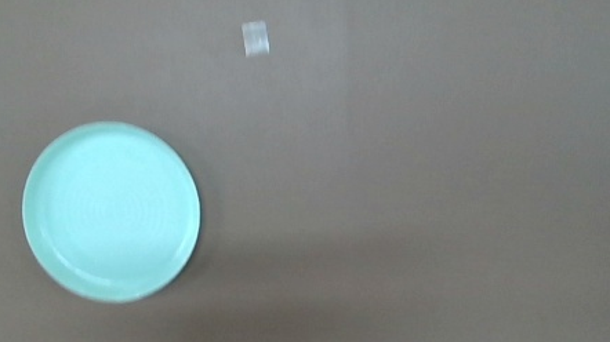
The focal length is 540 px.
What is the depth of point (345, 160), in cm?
55.4
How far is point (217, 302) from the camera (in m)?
0.584
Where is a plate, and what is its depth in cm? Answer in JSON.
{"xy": [112, 197], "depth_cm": 56.4}
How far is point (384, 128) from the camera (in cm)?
54.7
